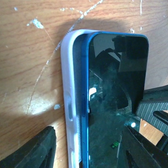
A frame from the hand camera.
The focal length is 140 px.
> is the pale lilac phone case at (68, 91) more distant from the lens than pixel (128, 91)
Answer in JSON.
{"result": false}
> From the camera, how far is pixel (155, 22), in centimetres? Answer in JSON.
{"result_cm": 17.4}
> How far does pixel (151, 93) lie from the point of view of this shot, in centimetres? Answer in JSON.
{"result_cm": 14.1}
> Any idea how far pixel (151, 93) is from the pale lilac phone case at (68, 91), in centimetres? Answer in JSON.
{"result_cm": 9.5}
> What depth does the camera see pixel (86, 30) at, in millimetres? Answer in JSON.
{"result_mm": 91}
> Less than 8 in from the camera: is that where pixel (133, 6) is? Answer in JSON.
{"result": true}
